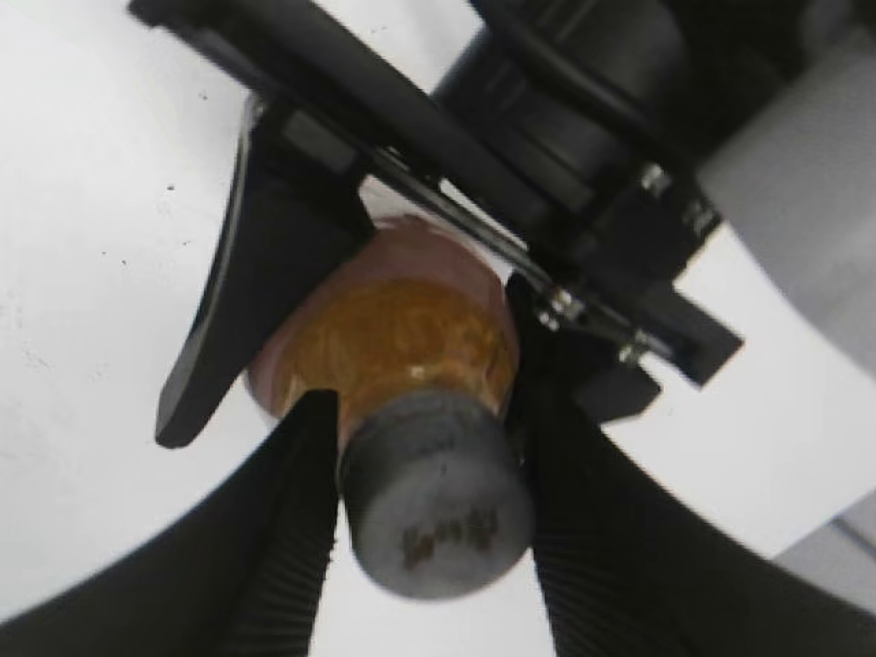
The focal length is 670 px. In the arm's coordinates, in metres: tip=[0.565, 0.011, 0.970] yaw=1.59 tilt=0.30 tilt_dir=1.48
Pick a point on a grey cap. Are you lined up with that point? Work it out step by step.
Grey cap: at (435, 513)
Where the gripper would land: (434, 444)
Error right in the picture ≈ -0.007 m
Error up in the picture ≈ 0.006 m (measured parallel to the ground, though from here the point appears below the landing spot)
Picture right, in the arm's axes = (cos(yaw), sin(yaw)) = (cos(1.59), sin(1.59)) = (-0.019, 1.000)
Picture up, in the arm's axes = (-sin(yaw), cos(yaw)) = (-1.000, -0.019)
Move = error right × picture right + error up × picture up = -0.007 × (-0.019, 1.000) + 0.006 × (-1.000, -0.019) = (-0.006, -0.007) m
New position = tip + move = (0.565, 0.011) + (-0.006, -0.007) = (0.559, 0.004) m
Distance to move = √((-0.006)² + (-0.007)²) = 0.009 m
Lined up (within 0.02 m)? 0.009 < 0.02, so yes
